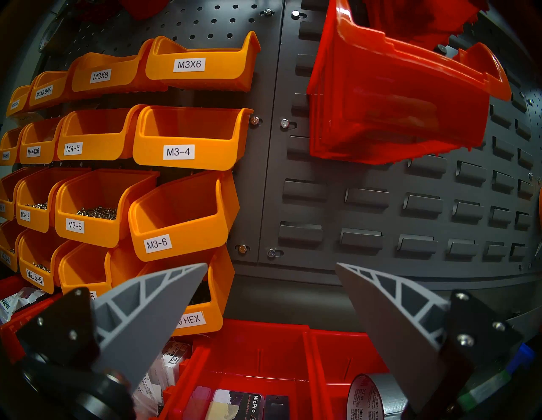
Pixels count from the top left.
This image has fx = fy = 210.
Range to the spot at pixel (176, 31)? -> The camera is 23.2 cm from the spot at pixel (176, 31).
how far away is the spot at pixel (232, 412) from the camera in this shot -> Looks like 16.1 cm.
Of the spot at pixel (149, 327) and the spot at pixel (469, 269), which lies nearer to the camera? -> The spot at pixel (149, 327) sits closer.
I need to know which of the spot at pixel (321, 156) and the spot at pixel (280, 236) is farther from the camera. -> It would be the spot at pixel (280, 236).
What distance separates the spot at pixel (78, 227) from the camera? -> Somewhere near 17.1 cm.
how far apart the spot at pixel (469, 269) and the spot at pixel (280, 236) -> Roughly 27.0 cm in a straight line.
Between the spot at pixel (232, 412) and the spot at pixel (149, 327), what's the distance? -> Approximately 17.1 cm.
